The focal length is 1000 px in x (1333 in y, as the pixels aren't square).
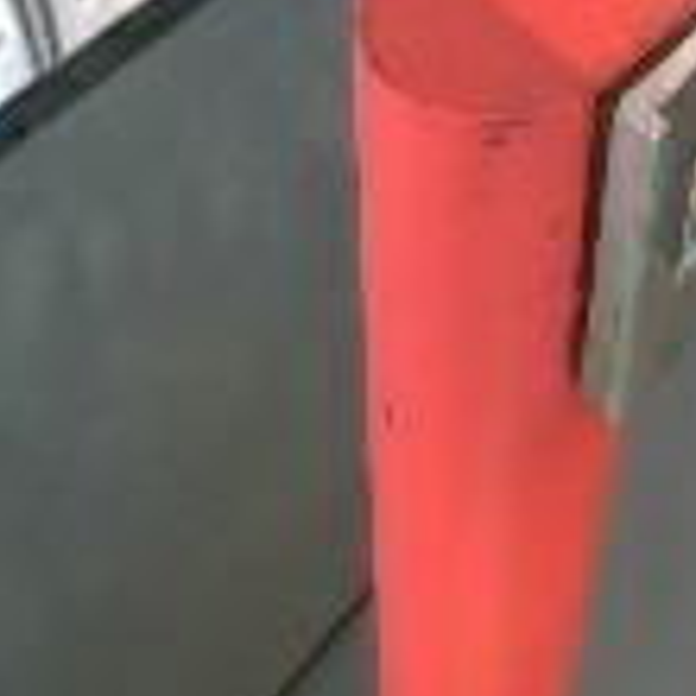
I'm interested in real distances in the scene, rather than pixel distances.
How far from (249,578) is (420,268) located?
1.066 ft

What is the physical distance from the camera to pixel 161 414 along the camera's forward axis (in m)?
0.435

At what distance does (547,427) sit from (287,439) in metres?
0.314

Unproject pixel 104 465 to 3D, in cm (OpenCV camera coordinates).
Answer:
(-9.9, 3.7, 42.2)

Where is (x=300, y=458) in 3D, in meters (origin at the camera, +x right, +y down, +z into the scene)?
(-0.021, 0.039, 0.462)

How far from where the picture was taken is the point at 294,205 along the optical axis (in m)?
0.472

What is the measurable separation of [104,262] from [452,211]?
1.056 feet

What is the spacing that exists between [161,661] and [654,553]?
0.233m

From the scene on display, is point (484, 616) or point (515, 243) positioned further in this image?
point (484, 616)

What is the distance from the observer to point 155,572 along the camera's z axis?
0.427 metres

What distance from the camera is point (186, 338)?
17.44 inches

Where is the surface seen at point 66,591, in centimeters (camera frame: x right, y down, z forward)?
(-11.2, 7.4, 41.0)

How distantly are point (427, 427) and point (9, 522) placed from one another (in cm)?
29.1

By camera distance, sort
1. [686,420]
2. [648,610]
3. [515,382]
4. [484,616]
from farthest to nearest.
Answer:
[686,420]
[648,610]
[484,616]
[515,382]

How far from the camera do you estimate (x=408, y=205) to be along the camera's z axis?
0.435 feet

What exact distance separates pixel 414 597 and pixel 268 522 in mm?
278

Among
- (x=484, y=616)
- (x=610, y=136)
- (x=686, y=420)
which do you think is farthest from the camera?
(x=686, y=420)

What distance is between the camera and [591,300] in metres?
0.139

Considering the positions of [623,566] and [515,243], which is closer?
[515,243]

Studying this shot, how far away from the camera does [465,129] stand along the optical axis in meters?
0.122

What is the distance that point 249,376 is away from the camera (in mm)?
454

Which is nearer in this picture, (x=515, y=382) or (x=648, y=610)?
(x=515, y=382)

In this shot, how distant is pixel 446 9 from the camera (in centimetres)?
13.0
